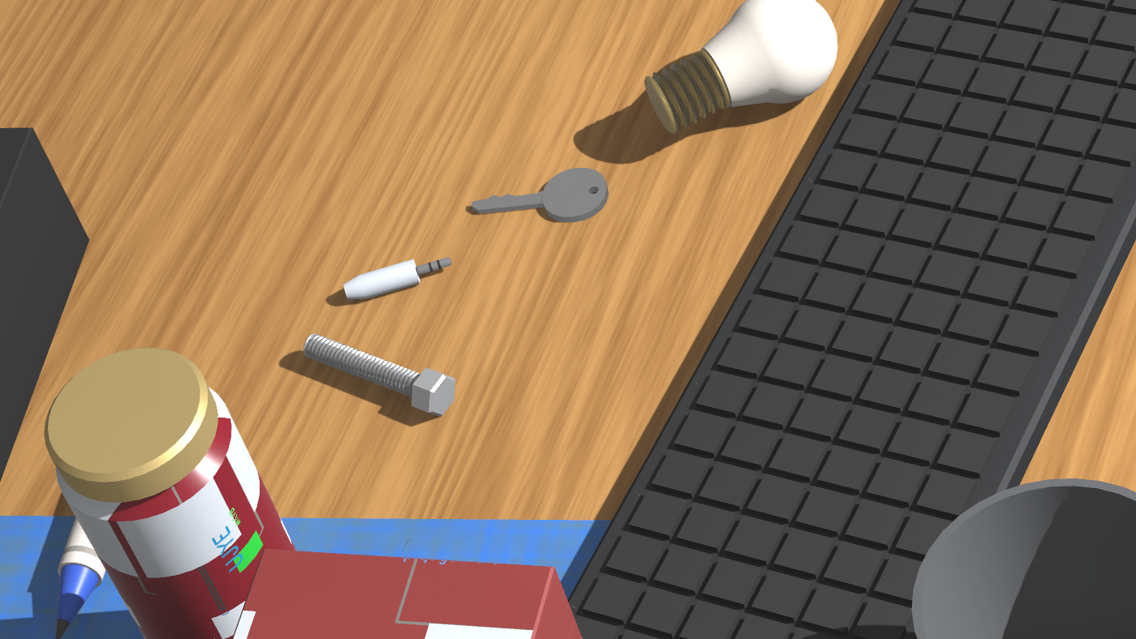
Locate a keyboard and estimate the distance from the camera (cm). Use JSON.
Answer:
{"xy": [889, 333], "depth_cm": 116.2}

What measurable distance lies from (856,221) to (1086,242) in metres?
0.088

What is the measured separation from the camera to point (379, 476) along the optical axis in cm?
119.2

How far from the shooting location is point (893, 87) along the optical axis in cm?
123.8

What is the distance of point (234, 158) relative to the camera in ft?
4.336

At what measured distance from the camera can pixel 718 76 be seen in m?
1.244

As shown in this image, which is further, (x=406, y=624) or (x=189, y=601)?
(x=189, y=601)

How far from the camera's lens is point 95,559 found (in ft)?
3.866

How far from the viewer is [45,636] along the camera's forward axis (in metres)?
1.178

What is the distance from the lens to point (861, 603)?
108.7 centimetres

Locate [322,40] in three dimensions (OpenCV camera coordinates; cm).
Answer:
(-10.5, -11.9, 135.7)

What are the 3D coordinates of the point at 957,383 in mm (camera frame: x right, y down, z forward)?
(139, 23, 1140)

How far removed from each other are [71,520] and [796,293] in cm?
28.9

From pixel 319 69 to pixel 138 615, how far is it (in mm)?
337

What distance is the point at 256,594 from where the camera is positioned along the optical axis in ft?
3.044

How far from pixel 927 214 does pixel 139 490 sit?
1.096 ft

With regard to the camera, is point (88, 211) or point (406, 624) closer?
point (406, 624)

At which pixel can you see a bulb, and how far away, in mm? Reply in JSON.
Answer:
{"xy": [749, 62], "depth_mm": 1242}

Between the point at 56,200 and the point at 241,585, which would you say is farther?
the point at 56,200
